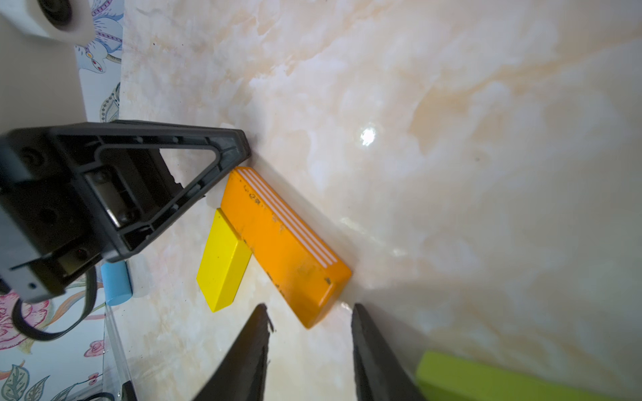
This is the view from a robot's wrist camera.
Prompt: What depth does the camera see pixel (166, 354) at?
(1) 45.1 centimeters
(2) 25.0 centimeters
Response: 2

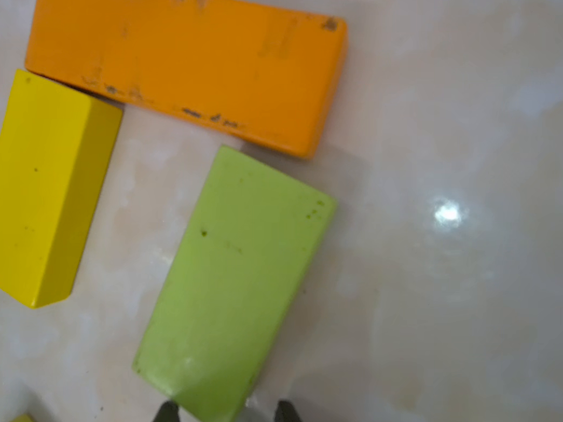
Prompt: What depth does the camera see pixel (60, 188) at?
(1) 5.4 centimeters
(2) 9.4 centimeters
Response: 2

